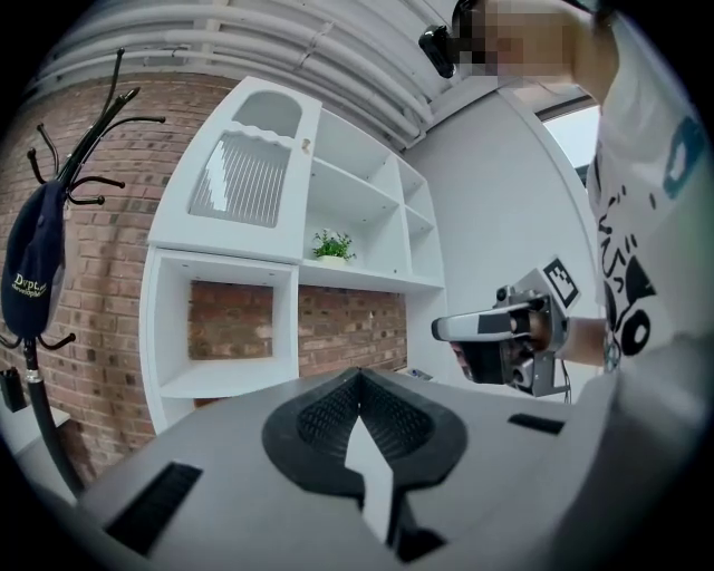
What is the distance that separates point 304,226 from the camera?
1.158 feet

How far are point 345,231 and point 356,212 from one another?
9.9 cm

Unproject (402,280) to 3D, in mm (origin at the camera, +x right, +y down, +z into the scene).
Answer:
(159, -14, 577)

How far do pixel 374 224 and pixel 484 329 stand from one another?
2.306 feet

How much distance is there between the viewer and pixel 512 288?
7.11 inches

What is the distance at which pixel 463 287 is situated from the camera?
3.176 ft

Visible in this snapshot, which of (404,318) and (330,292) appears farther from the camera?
(404,318)

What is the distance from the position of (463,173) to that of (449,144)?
364 mm

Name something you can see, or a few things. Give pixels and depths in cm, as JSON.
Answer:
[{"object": "door", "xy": [241, 180], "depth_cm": 28.8}, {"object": "small knob", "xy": [304, 144], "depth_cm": 37.8}]

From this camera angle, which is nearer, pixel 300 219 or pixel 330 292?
pixel 300 219

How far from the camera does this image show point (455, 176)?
3.355ft

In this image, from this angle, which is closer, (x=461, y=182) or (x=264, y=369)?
(x=264, y=369)

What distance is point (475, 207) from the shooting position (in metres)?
0.92

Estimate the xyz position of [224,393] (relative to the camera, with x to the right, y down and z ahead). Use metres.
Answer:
(-0.241, 0.200, 0.230)

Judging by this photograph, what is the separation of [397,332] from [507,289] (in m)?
0.84

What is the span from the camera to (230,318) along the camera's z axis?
487mm

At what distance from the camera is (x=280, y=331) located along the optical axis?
403mm

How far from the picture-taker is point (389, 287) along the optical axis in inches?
27.94
